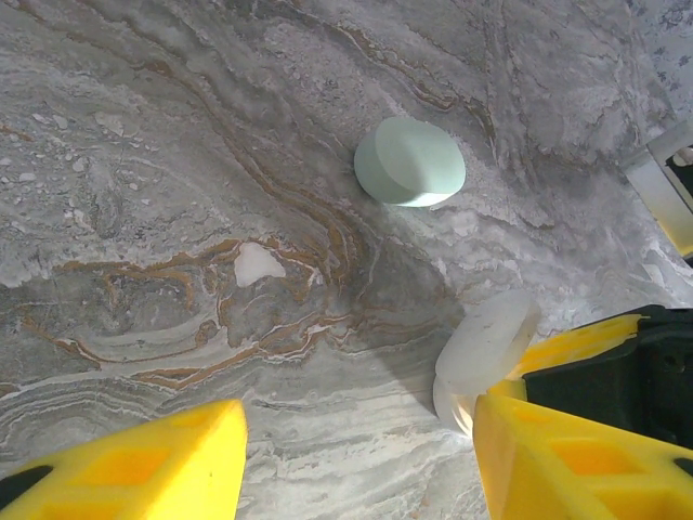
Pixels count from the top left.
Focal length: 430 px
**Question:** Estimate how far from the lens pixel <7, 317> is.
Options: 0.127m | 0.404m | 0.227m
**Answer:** 0.127m

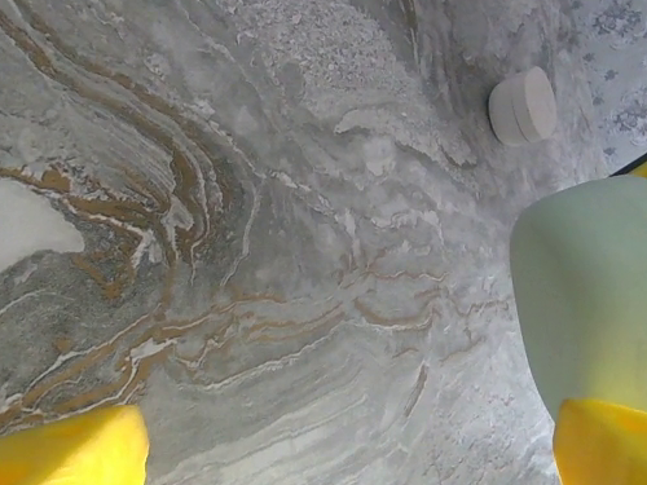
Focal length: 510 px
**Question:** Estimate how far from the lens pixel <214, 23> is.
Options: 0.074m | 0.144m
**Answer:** 0.144m

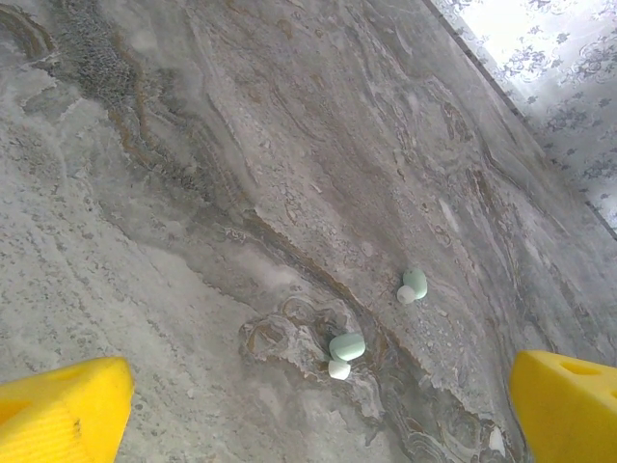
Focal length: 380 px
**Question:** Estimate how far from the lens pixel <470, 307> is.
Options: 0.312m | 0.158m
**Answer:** 0.312m

